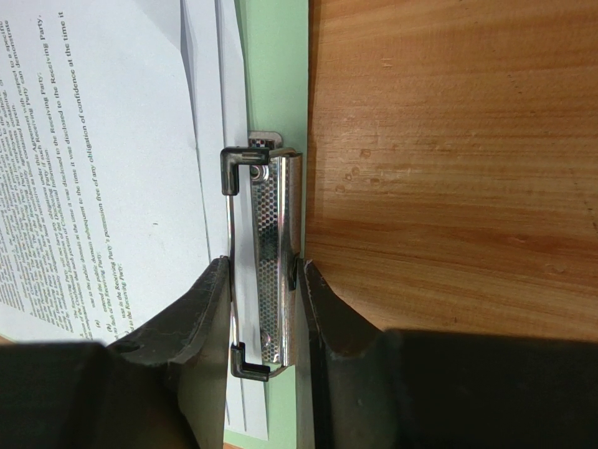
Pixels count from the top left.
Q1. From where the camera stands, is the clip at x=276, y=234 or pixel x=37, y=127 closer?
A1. The clip at x=276, y=234

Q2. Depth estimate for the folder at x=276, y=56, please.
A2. 12.8 centimeters

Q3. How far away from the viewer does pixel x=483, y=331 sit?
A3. 12.9 centimeters

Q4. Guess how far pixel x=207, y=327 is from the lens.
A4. 8.4 centimeters

